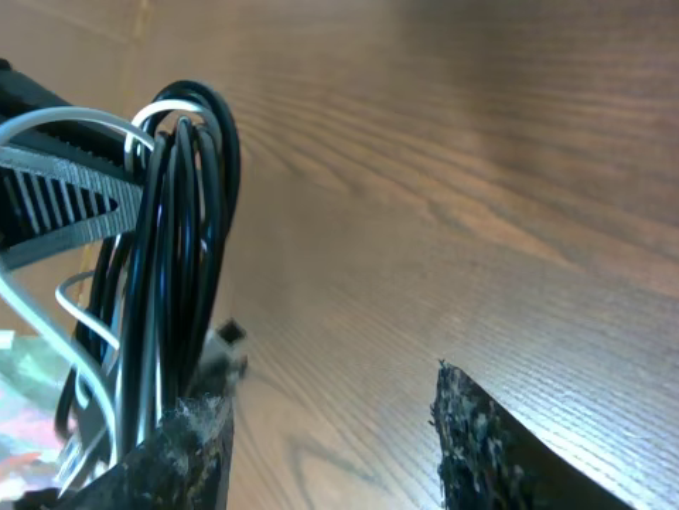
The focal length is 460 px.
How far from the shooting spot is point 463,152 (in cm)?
30.0

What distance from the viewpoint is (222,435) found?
3.41 inches

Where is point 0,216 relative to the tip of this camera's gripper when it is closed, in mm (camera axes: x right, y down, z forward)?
(-119, -49, 66)

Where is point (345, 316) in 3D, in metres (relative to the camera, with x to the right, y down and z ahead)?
(0.005, 0.048, 0.360)

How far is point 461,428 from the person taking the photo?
0.07 meters

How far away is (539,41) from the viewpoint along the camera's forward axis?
0.887 ft

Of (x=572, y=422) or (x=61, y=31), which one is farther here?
(x=61, y=31)

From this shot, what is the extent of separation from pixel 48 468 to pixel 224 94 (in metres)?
0.97

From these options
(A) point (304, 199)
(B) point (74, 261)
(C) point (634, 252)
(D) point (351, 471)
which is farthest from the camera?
(B) point (74, 261)

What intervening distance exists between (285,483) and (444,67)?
0.35 m

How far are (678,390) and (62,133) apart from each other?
0.28 meters

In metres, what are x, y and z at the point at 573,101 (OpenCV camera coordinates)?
(0.127, -0.084, 0.253)

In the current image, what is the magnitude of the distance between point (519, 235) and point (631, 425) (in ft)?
0.35

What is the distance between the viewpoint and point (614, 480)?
220 millimetres

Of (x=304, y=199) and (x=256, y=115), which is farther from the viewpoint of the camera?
(x=256, y=115)

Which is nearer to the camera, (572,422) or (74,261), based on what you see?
(572,422)

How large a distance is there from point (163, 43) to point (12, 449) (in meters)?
0.89

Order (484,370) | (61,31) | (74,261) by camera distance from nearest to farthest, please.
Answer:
(484,370), (61,31), (74,261)

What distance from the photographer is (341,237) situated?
1.226ft

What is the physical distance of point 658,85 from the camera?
0.23 metres

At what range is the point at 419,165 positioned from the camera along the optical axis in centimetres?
32.5

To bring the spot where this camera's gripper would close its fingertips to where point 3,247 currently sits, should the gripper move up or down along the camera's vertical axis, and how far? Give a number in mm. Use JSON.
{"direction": "up", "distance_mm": 37}

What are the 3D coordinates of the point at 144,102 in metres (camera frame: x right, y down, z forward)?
(-0.328, -0.256, 0.757)

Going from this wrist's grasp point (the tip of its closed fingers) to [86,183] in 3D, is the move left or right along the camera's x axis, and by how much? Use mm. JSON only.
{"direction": "left", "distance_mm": 85}

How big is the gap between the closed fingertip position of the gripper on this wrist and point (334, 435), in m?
0.28

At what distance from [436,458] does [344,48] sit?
0.33 metres

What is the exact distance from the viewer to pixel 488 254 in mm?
279
